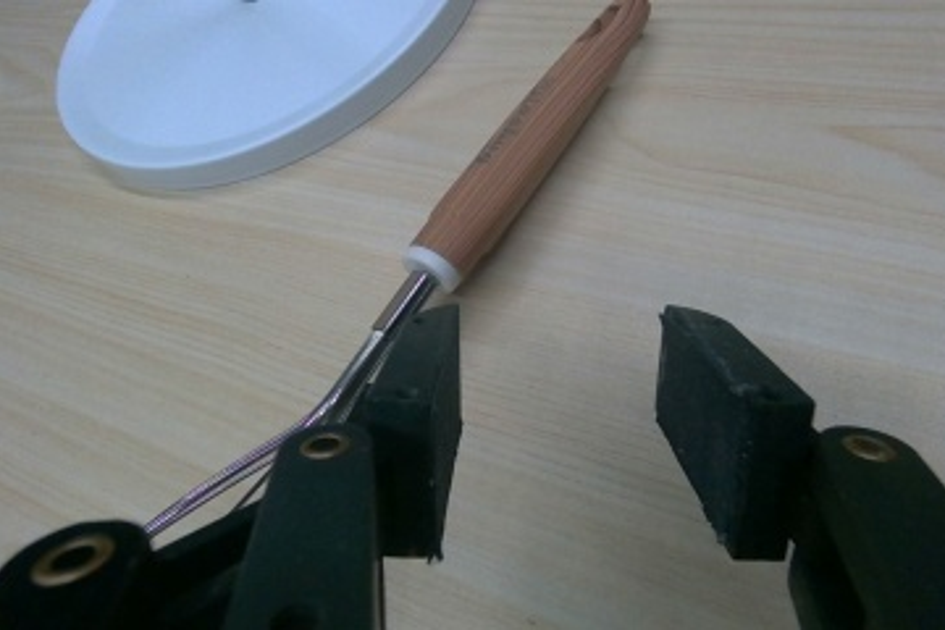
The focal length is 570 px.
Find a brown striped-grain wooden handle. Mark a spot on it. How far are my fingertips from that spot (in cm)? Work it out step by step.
Where the fingertips would meet: pixel (555, 347), depth: about 11.2 cm
Brown striped-grain wooden handle: pixel (486, 198), depth: about 16.1 cm
Ahead = object depth - fingertip depth = 16.1 - 11.2 = 4.9 cm
Right of the fingertips: about -1.6 cm
Down from the fingertips: about -3.9 cm
Straight-line distance = sqrt(ahead^2 + right^2 + down^2) = sqrt(4.9^2 + (-1.6)^2 + (-3.9)^2) = 6.5 cm
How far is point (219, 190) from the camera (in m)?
0.221
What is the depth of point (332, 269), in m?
0.189
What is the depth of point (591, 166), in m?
0.181
